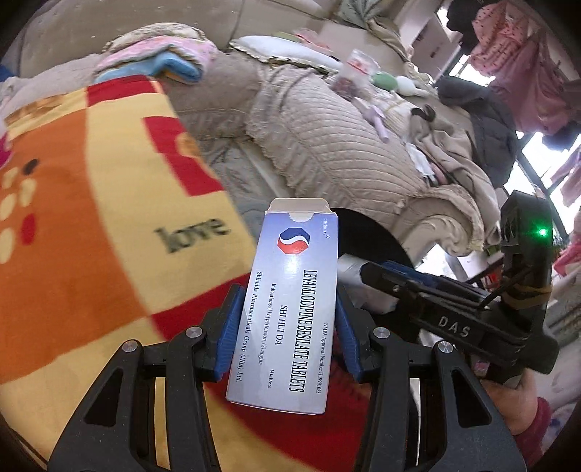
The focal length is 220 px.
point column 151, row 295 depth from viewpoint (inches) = 5
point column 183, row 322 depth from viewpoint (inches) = 5
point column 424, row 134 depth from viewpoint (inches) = 32
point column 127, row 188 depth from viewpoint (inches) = 6
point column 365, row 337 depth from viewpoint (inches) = 3
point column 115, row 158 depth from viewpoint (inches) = 7
